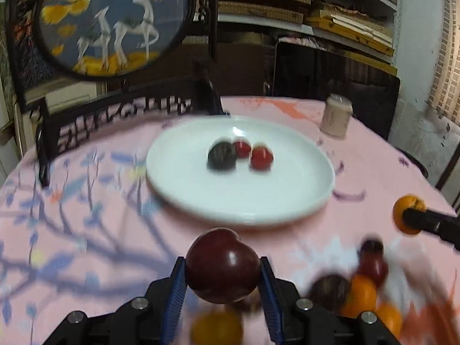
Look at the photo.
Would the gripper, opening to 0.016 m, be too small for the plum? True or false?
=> true
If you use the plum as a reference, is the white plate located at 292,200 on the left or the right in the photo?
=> right
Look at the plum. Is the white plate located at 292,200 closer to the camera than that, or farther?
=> farther
